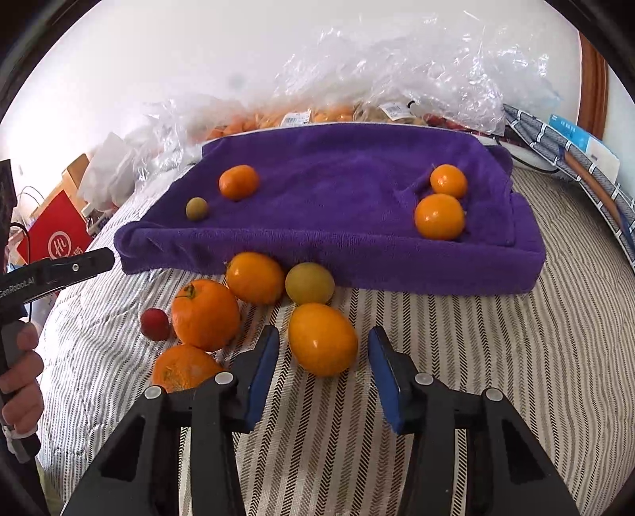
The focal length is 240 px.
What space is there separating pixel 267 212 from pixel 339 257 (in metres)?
0.103

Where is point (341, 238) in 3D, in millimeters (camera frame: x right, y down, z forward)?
(10, -17, 128)

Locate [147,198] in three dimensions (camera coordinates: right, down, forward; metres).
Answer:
(-0.271, -0.111, 0.296)

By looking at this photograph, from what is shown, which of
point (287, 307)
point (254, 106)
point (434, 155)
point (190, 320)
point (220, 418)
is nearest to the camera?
point (220, 418)

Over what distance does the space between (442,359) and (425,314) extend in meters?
0.029

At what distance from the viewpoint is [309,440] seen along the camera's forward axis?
96 mm

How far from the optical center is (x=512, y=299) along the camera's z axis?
4.91 inches

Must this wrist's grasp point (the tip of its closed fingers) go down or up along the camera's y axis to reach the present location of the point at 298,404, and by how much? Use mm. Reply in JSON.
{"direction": "down", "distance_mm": 30}

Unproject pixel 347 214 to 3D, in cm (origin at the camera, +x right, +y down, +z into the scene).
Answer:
(2.0, -4.3, 18.9)

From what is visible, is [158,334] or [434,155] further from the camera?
[434,155]

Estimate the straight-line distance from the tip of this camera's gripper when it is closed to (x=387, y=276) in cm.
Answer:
4.9

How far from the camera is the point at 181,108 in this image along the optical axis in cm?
26.6

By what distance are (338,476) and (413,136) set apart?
0.311 m

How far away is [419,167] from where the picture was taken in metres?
0.218

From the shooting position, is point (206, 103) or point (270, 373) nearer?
point (270, 373)

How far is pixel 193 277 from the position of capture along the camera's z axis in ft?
0.582

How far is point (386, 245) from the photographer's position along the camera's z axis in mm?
122

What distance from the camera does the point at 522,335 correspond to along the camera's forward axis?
0.107 meters

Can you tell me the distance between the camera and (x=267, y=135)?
28.1 centimetres

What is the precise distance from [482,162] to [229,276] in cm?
24.6

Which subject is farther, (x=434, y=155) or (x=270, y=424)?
(x=434, y=155)

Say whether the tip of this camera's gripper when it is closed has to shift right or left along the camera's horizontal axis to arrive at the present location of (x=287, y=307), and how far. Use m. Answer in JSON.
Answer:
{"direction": "left", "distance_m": 0.022}

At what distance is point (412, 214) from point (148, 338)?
0.693ft

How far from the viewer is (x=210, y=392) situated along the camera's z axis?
67 mm

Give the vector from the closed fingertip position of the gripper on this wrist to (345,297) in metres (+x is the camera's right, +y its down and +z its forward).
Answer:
(0.013, -0.020, 0.018)

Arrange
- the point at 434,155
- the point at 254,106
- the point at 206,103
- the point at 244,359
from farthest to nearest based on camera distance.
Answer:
the point at 254,106 → the point at 206,103 → the point at 434,155 → the point at 244,359

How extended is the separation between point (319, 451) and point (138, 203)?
0.422 m
